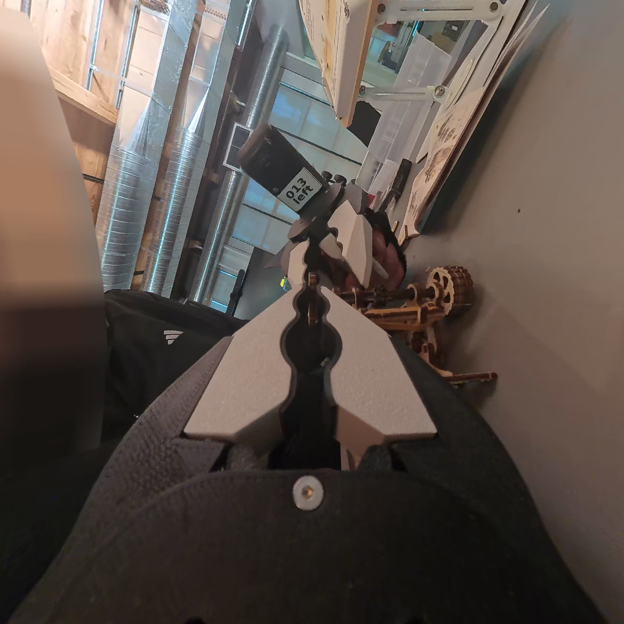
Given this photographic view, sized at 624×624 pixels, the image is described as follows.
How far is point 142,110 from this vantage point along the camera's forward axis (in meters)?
2.45

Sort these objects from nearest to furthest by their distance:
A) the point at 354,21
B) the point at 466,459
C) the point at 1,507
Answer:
the point at 466,459, the point at 1,507, the point at 354,21

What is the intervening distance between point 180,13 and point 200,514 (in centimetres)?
376.4

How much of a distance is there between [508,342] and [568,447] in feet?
0.16

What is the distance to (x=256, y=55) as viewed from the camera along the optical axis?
423.5 cm

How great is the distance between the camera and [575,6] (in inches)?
7.08

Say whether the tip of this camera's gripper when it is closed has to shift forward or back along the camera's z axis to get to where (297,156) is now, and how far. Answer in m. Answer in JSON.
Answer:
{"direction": "forward", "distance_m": 0.087}

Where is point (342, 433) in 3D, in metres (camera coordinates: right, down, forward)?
(0.008, 0.034, 0.072)

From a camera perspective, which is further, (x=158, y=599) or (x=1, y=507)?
(x=1, y=507)

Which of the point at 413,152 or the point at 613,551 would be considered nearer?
the point at 613,551

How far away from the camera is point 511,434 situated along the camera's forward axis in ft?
0.33

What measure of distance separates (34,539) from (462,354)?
0.982ft

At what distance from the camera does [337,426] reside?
0.07 meters

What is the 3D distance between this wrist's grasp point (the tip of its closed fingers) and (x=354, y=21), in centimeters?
36.2

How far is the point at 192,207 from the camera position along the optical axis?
3595mm

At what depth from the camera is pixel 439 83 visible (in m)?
0.62

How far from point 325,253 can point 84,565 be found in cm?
23.3

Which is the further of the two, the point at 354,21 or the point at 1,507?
the point at 354,21

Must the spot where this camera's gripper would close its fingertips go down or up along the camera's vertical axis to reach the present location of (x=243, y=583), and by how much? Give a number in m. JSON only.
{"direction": "down", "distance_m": 0.056}

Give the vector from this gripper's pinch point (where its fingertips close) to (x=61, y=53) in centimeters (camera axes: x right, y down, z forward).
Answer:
(-210.1, -215.1, 204.4)

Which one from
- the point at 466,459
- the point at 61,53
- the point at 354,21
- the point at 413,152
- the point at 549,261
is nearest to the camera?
the point at 466,459

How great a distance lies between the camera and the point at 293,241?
265 millimetres

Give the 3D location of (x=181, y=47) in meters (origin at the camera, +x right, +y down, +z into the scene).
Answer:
(-1.255, -2.545, 2.523)

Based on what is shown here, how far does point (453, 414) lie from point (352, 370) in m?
0.03

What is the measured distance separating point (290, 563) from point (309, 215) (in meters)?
0.26

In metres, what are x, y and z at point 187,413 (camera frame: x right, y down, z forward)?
(-0.032, 0.026, 0.068)

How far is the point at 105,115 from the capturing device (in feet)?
8.01
